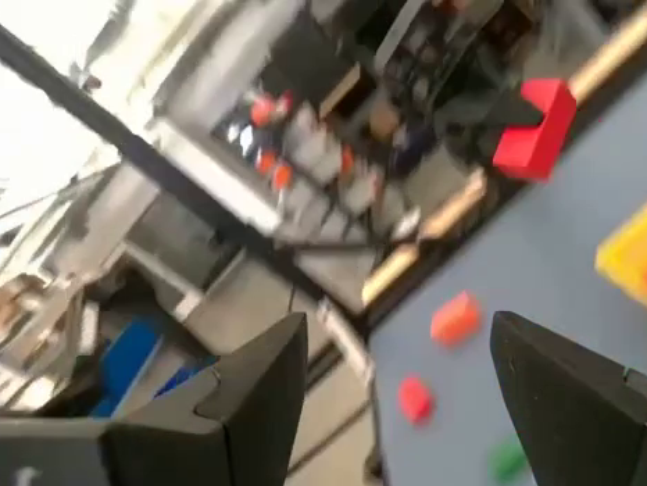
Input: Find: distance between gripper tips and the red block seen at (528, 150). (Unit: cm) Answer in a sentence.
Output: The red block seen at (528, 150) sits 22.7 centimeters from the gripper's fingertips.
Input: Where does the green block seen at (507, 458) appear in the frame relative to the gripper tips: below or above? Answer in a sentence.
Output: The green block seen at (507, 458) appears below the gripper tips in the frame.
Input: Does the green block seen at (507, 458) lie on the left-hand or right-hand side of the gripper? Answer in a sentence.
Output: To center on the green block seen at (507, 458), the arm must translate right.
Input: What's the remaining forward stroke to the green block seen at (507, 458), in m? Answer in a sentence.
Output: In the gripper's forward direction, the gap from the tips to the green block seen at (507, 458) measures 0.219 meters.
